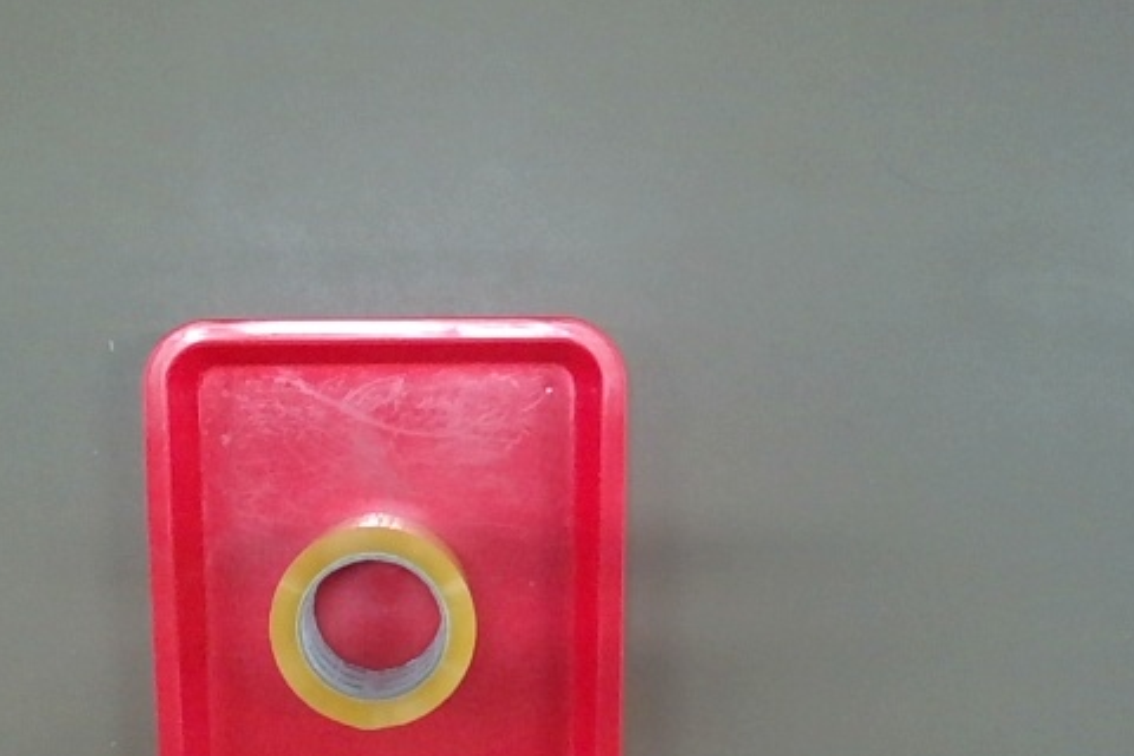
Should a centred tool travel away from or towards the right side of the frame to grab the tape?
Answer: away from
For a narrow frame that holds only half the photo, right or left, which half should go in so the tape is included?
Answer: left
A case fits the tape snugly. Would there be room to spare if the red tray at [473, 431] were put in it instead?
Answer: no
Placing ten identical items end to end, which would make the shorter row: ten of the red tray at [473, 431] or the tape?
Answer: the tape
